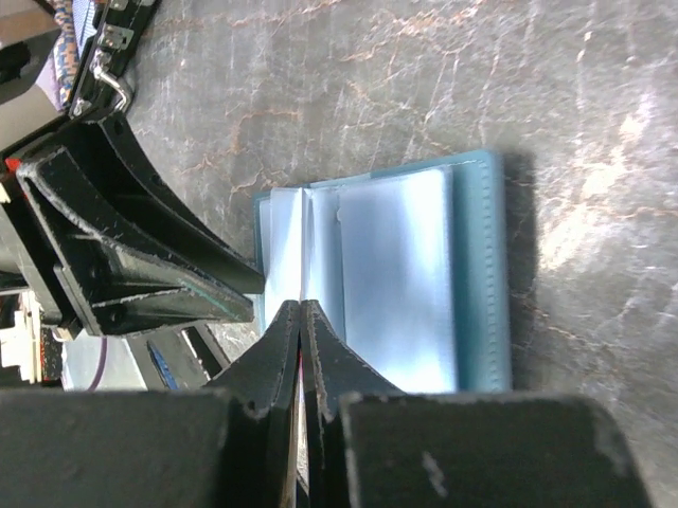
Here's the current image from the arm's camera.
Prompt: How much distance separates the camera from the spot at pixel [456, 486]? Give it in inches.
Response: 1.2 in.

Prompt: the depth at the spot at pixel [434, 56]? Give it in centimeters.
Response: 16.4 cm.

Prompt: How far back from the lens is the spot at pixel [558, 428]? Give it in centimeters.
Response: 3.3 cm.

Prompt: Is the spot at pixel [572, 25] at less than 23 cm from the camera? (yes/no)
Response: Yes.

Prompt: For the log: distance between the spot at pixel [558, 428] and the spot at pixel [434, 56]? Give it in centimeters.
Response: 15.5 cm.

